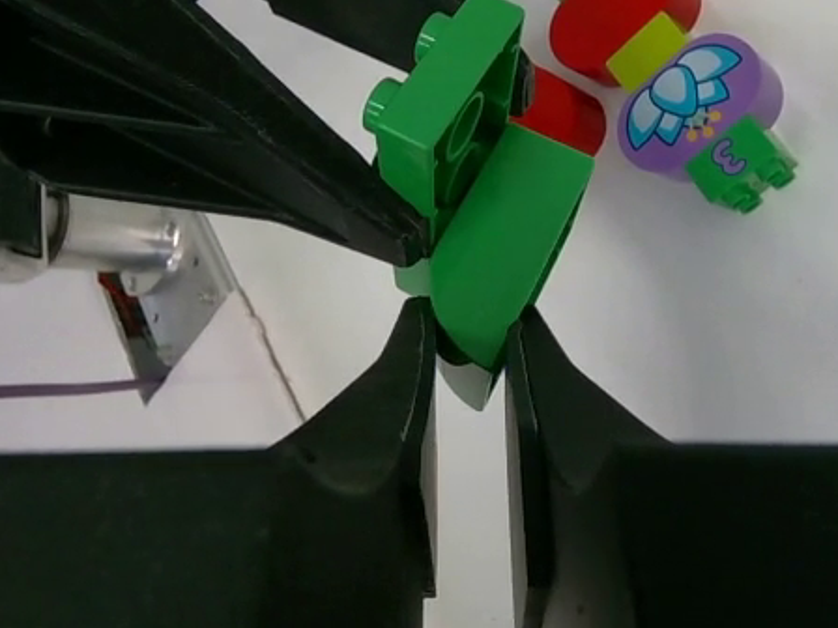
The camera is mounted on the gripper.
width of the large green lego brick located at 498,249 in scene	0.7in
the large green lego brick located at 498,249 distance from viewpoint	5.1in
the large green lego brick located at 498,249 span	1.6in
